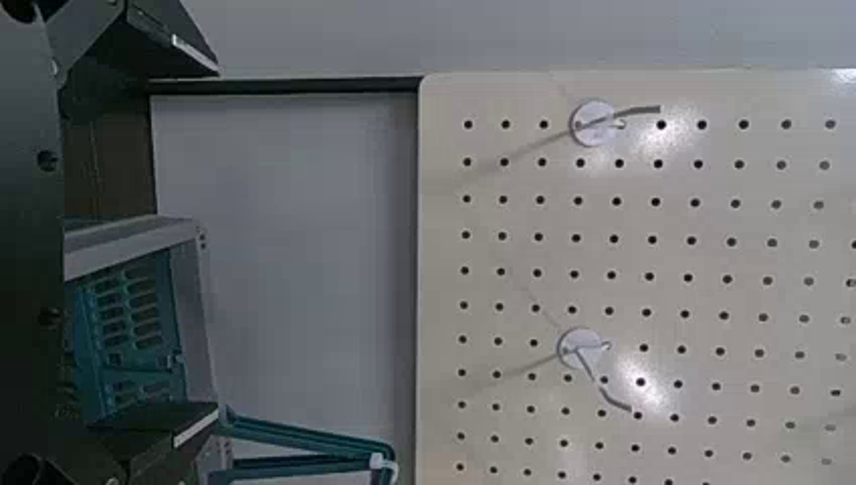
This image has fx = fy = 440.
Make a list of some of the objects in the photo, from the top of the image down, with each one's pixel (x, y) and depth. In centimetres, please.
1. white wall hook: [594, 124]; 32.7 cm
2. white pegboard: [630, 277]; 34.3 cm
3. white wall hook: [578, 344]; 35.2 cm

